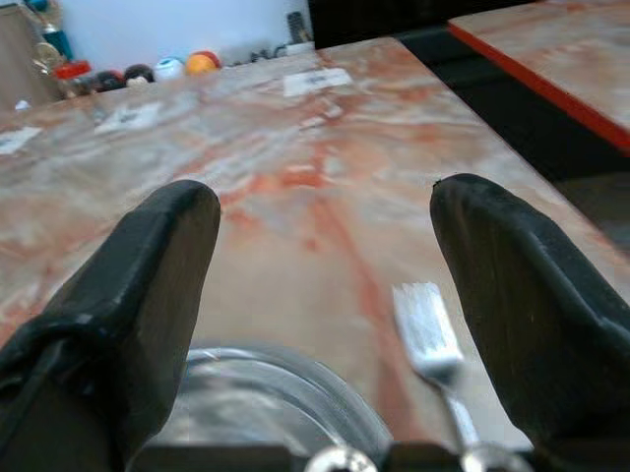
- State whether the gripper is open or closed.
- The gripper is open.
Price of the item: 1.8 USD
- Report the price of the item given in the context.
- The item's price is 1.8 USD.
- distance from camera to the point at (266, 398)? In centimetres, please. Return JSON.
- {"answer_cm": 18.5}
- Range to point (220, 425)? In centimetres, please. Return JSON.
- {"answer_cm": 17.7}
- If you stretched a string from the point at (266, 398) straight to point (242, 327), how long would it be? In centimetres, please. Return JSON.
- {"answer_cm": 5.1}
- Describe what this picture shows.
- A gripper with two dark fingers is over a marble-patterned surface with a fork and a round, shiny metallic dish, while several small colourful objects sit along the far edge.
